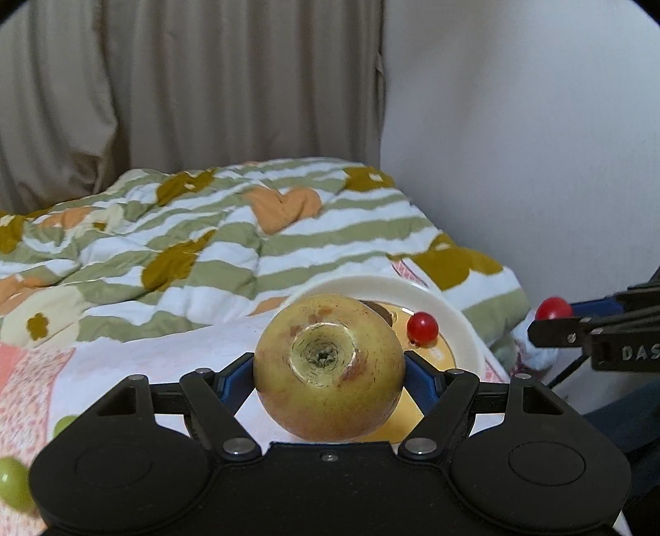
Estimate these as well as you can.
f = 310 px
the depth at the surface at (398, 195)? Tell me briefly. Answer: Approximately 91.8 cm.
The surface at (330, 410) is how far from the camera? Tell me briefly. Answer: 11.0 cm or so.
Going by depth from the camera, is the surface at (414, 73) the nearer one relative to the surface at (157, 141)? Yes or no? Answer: yes
